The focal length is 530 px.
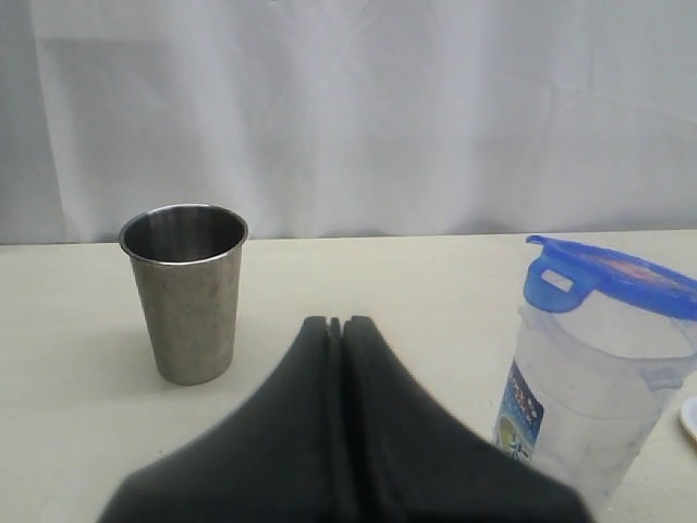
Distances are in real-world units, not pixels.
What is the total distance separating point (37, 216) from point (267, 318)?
0.283 meters

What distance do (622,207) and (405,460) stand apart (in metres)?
0.740

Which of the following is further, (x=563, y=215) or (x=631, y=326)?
(x=563, y=215)

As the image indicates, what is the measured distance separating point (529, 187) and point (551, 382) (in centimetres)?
44.1

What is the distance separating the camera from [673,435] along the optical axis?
1.363 ft

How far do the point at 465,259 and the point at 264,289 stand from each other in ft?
0.795

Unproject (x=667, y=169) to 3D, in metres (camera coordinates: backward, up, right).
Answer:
(-0.689, 0.086, 0.407)

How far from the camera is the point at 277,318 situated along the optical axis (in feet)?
1.715

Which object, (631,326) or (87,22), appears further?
(87,22)

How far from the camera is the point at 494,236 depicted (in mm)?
693

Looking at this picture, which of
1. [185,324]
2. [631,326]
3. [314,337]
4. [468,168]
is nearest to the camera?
[314,337]

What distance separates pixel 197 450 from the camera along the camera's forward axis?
6.4 centimetres

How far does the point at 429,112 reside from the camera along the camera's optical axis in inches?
23.49

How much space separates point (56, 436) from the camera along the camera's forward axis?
39.2 cm

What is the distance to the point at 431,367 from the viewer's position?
1.553 ft

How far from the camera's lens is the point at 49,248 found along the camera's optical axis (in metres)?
0.614

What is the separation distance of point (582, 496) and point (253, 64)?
454 mm

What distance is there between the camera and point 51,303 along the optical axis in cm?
52.8

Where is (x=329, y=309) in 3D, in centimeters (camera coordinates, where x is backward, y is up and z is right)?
(-53.9, -7.4, -1.7)

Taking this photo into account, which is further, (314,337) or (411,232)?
(411,232)

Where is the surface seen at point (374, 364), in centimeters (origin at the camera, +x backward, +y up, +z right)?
(-9.2, -2.2, 0.5)

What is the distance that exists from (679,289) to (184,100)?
0.460 meters

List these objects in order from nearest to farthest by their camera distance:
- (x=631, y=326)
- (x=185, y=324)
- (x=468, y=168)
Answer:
(x=631, y=326) < (x=185, y=324) < (x=468, y=168)
